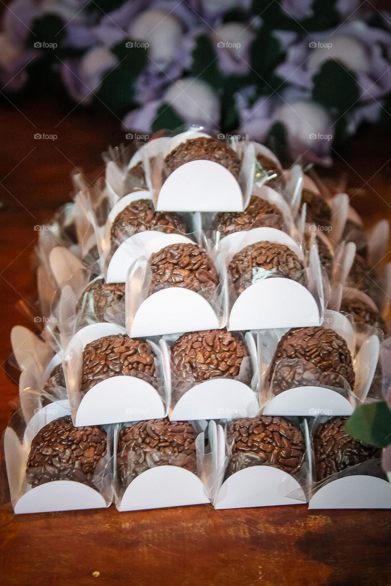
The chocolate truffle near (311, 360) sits 35.1 centimetres from the camera.
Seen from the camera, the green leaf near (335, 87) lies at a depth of 44.8 centimetres.
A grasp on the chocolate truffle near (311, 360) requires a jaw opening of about 3.4 centimetres.
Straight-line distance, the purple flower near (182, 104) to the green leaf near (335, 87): 8.2 centimetres.
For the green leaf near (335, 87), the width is 2.8 centimetres.
